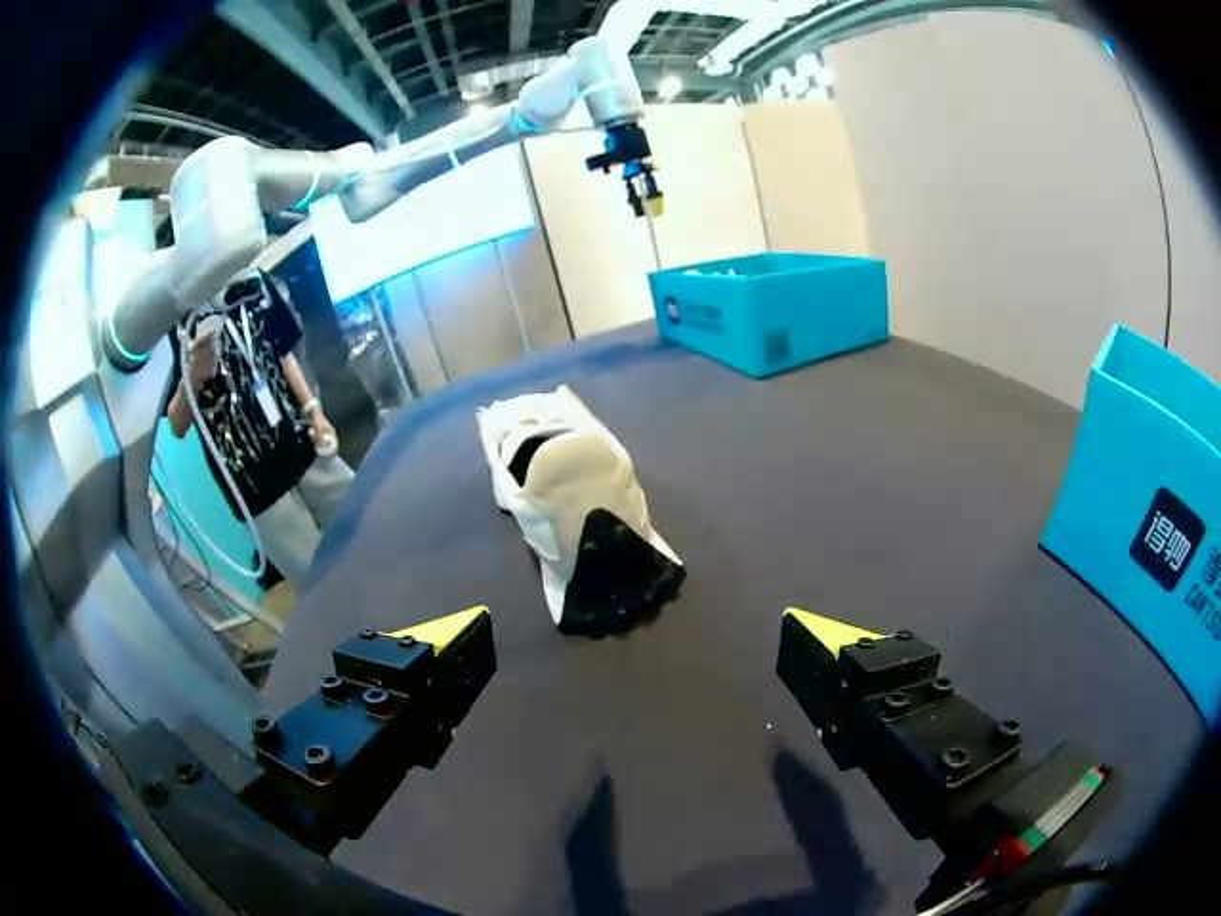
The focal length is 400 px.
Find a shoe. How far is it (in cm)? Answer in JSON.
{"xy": [561, 468], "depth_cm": 20.2}
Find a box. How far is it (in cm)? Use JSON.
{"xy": [765, 313], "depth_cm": 48.0}
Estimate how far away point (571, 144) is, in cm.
156.4
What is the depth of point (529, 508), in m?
0.22
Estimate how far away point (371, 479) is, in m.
0.54
